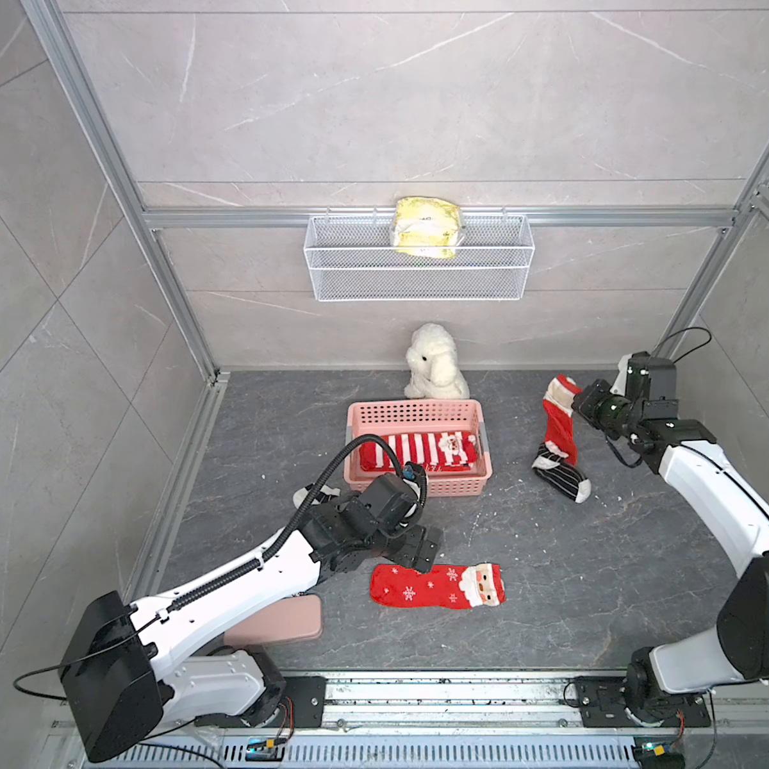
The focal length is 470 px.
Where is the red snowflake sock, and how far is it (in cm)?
(455, 588), 85.8 cm
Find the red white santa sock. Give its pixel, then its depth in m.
(429, 449), 1.022 m
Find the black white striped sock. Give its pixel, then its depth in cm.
(302, 495), 98.5 cm
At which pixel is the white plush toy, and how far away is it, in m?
(431, 355), 0.983 m
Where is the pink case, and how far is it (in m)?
(295, 618), 0.841 m
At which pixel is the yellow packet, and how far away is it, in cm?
(423, 227), 87.6 cm
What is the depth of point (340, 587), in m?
0.873
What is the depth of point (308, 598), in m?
0.839
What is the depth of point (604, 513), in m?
0.969
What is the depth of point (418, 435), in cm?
103.9
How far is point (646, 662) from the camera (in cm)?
66.7
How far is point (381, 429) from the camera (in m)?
1.094
